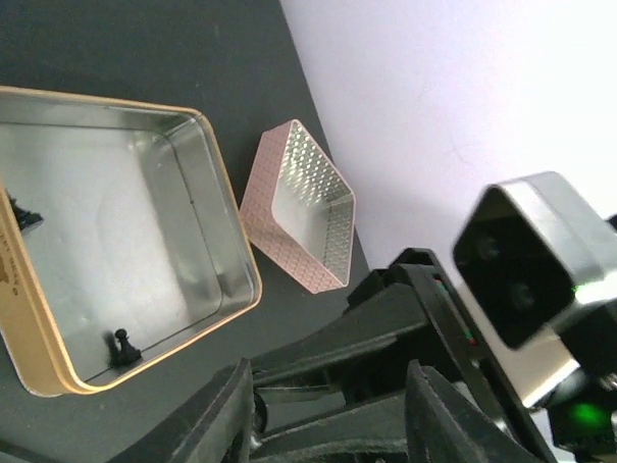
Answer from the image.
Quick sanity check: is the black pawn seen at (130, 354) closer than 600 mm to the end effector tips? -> Yes
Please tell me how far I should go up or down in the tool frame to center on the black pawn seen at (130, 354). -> Down by 123 mm
